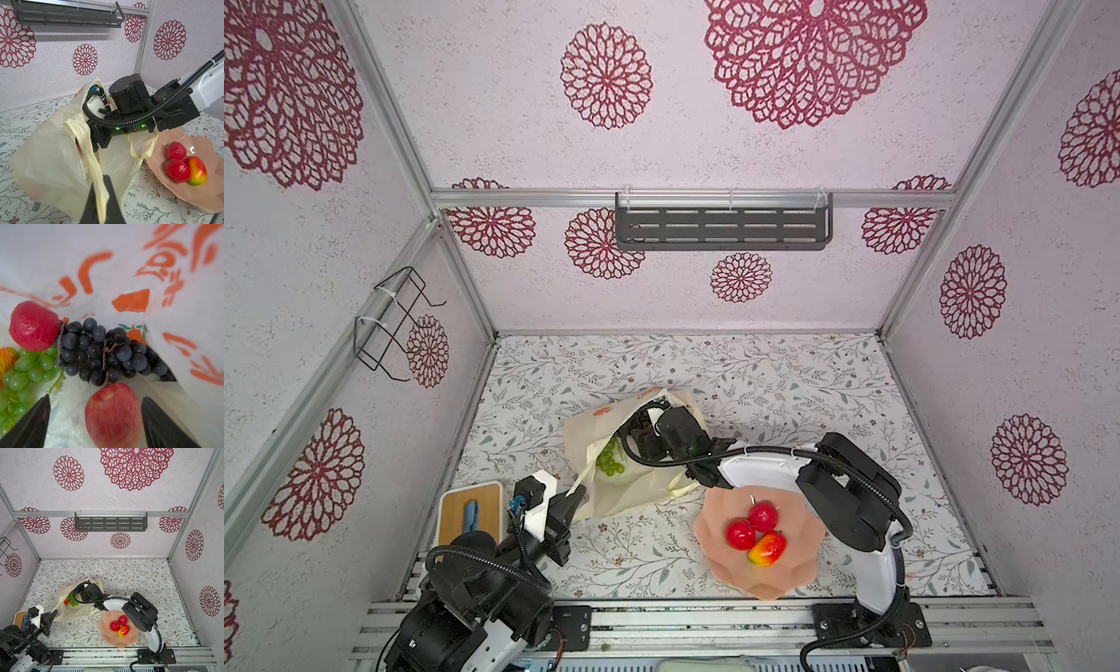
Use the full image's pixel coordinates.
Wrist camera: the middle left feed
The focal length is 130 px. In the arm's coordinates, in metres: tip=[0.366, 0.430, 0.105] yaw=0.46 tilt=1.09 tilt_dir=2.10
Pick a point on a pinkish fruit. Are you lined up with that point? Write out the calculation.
Pinkish fruit: at (112, 416)
Going straight down, the gripper lands at: (101, 411)
Gap right in the picture: about 0.010 m
Gap up in the picture: about -0.004 m
Picture right, in the arm's axes = (cos(yaw), sin(yaw)) = (cos(0.46), sin(0.46)) = (0.896, 0.444)
Picture up, in the arm's axes = (-sin(yaw), cos(yaw)) = (-0.444, 0.896)
Move = gap right * picture right + gap up * picture up = 0.010 * (0.896, 0.444) + (-0.004) * (-0.444, 0.896) = (0.011, 0.001) m
Goal = tip + move = (0.366, 0.430) + (0.011, 0.001) = (0.377, 0.431) m
Distance to move = sqrt(0.011^2 + 0.001^2) = 0.011 m
Lined up (within 0.02 m)? 0.011 < 0.02, so yes
